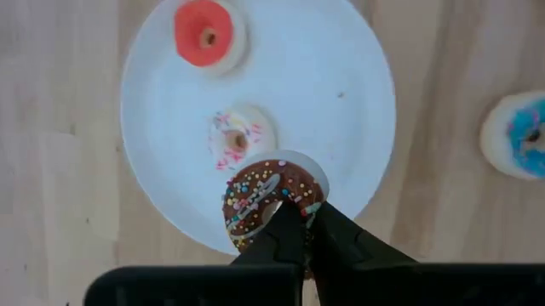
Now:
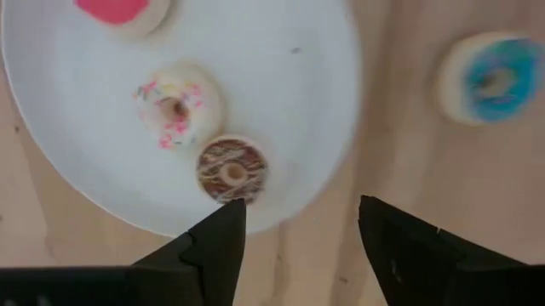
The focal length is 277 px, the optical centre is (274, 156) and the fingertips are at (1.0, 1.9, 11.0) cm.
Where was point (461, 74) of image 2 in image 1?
[504, 127]
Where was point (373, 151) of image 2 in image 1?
[417, 194]
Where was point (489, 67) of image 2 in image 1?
[535, 122]
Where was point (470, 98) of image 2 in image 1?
[514, 150]
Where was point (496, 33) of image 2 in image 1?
[539, 91]
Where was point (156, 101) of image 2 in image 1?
[224, 130]
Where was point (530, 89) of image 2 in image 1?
out of view
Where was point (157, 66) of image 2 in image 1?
[230, 103]
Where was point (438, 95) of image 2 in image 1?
[482, 146]
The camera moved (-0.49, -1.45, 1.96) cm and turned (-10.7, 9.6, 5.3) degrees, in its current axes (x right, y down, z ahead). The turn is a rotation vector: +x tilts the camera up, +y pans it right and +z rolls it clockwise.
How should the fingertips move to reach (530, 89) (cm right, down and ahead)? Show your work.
Same point in image 1: out of view, so can't triangulate
Depth by eye ≈ 15.3 cm
Right of the camera ≈ 14.4 cm
Down from the camera ≈ -3.7 cm
Offset = (right, down, depth) − fingertips = (14.4, -3.7, 15.3) − (1.0, 1.9, 11.0) = (13.4, -5.6, 4.3) cm
Between the fingers? no
